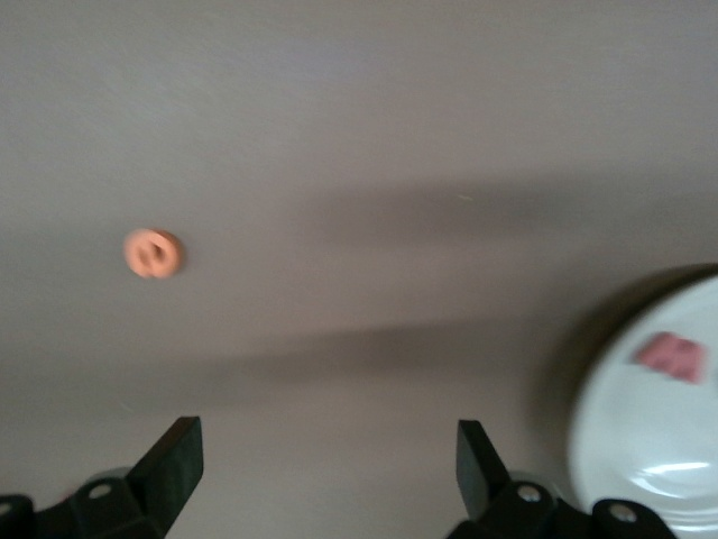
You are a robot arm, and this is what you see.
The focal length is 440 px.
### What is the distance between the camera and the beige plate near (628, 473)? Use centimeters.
~27.4 cm

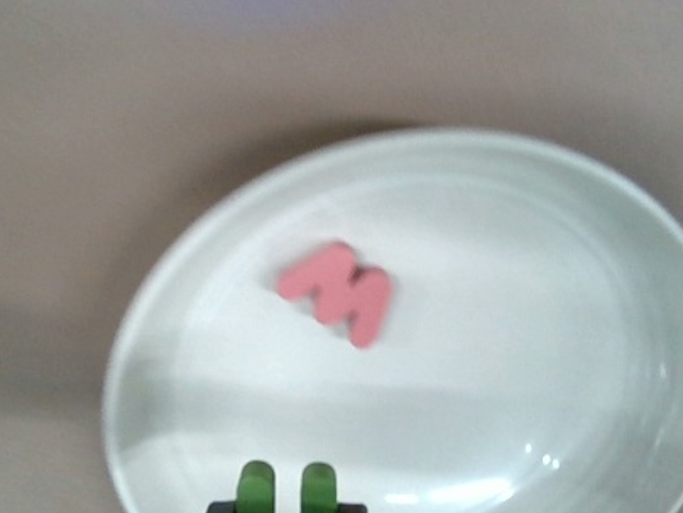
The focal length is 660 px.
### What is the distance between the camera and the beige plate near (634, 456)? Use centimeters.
~22.9 cm

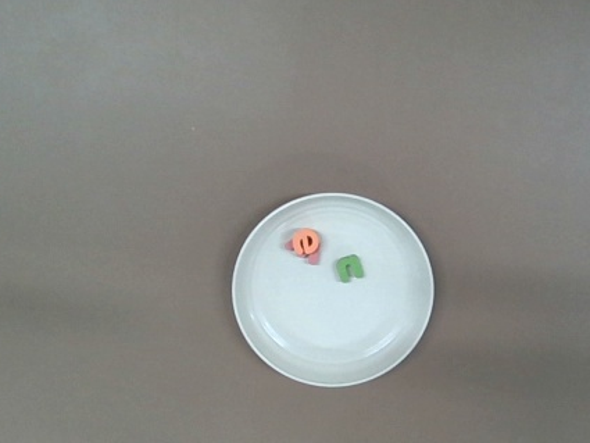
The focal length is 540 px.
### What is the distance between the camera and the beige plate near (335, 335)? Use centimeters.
~55.1 cm

